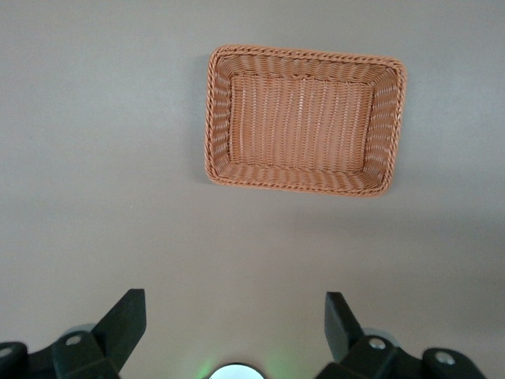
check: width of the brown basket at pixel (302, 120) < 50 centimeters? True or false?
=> True.
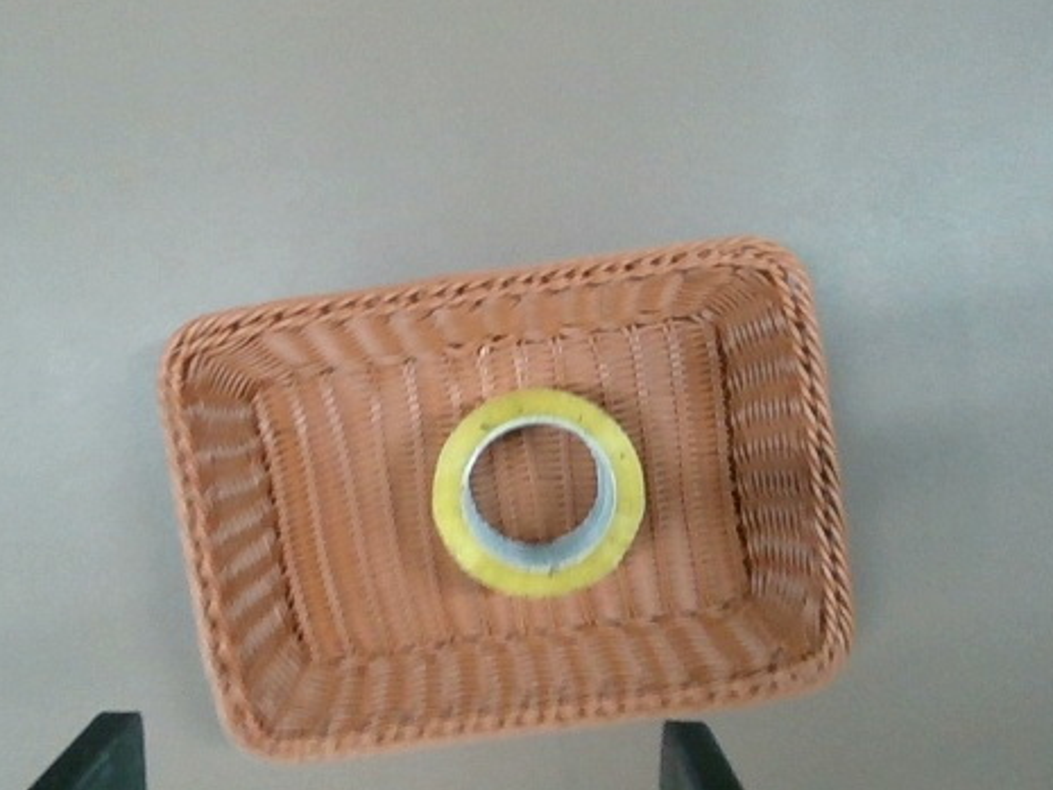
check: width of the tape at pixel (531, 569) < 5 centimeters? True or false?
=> False.
